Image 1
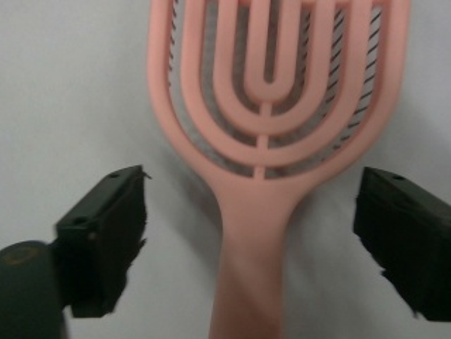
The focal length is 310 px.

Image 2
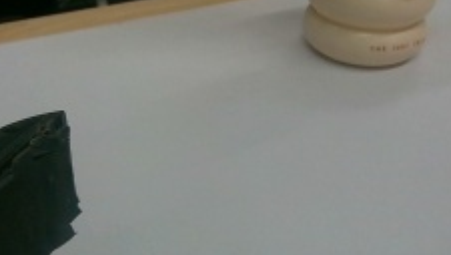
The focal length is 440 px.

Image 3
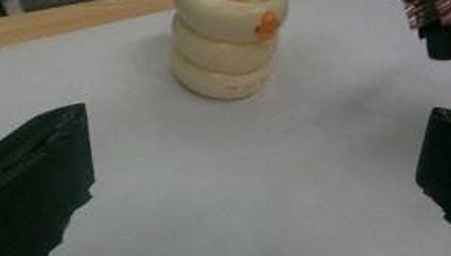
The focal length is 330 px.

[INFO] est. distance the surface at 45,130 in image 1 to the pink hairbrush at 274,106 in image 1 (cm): 9
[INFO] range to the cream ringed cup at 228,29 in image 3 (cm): 26
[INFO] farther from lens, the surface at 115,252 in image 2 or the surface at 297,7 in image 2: surface at 297,7 in image 2
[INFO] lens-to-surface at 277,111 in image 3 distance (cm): 32
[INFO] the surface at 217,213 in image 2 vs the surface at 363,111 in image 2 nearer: surface at 217,213 in image 2
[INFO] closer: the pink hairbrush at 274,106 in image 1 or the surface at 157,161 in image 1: pink hairbrush at 274,106 in image 1
